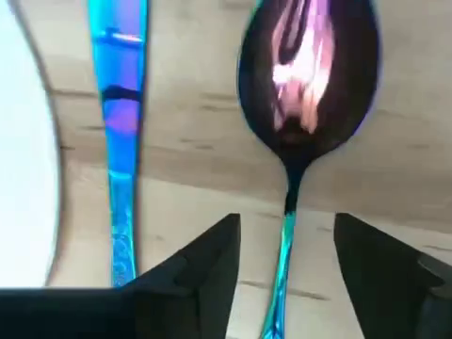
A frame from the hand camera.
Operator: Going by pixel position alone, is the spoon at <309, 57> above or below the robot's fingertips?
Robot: The spoon at <309, 57> appears above the robot's fingertips in the shot.
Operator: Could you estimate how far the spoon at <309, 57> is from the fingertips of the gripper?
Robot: The fingertips are 5.7 cm from the spoon at <309, 57>.
